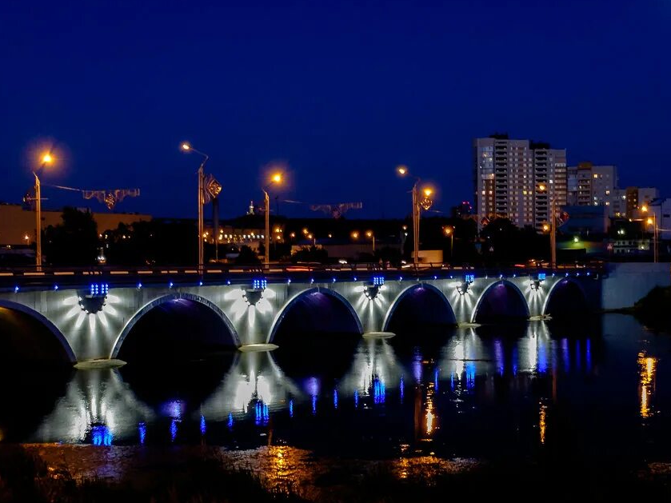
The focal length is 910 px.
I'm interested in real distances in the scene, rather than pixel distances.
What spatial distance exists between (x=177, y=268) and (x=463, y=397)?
16128mm

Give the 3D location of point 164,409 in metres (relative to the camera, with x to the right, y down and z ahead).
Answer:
(-5.99, 5.55, 32.00)

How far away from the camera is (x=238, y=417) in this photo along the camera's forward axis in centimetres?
3086

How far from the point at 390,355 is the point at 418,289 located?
51.1ft

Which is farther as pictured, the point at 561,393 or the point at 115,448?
the point at 561,393

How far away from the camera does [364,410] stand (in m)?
32.4

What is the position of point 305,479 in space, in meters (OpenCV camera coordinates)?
(-0.70, 5.21, 20.91)

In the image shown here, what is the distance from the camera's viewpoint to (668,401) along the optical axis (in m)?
33.7

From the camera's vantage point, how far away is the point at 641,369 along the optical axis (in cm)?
4381

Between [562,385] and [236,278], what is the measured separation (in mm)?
15885

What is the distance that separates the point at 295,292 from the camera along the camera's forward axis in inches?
1918

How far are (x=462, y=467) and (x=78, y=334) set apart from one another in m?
20.6

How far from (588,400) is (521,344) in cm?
2101

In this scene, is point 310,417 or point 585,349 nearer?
point 310,417

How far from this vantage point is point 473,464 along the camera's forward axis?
75.5ft

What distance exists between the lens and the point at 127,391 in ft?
114

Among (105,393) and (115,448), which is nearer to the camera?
(115,448)

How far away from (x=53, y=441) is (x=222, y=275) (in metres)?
17.7

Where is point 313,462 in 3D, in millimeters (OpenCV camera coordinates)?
(-547, 5350, 23163)

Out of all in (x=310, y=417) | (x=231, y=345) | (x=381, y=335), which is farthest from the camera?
(x=381, y=335)

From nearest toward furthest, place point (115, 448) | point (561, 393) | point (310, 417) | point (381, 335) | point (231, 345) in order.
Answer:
point (115, 448), point (310, 417), point (561, 393), point (231, 345), point (381, 335)

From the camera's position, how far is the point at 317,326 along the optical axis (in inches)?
2281

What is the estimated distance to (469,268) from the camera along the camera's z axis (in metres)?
64.2
